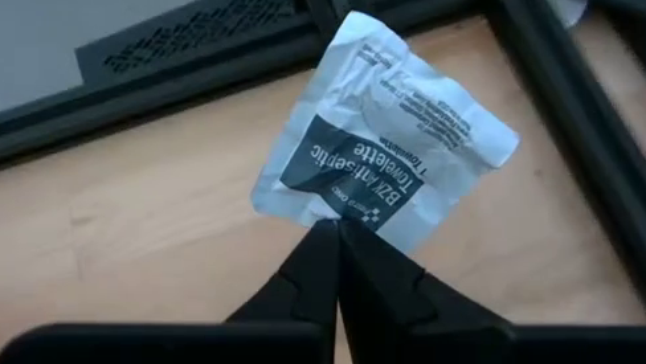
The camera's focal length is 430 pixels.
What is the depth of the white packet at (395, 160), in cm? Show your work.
Physical span ~ 4.5 cm
Opposite edges: (297, 104), (459, 196)
Span in pixels = sqrt((459 - 297)**2 + (196 - 104)**2) = 186 px
Distance from the camera = focal length * physical span / span in pixels = 430 * 4.5 / 186 = 10.4 cm
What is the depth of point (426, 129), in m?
0.099
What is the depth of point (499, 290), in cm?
17.9
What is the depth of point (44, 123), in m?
0.210
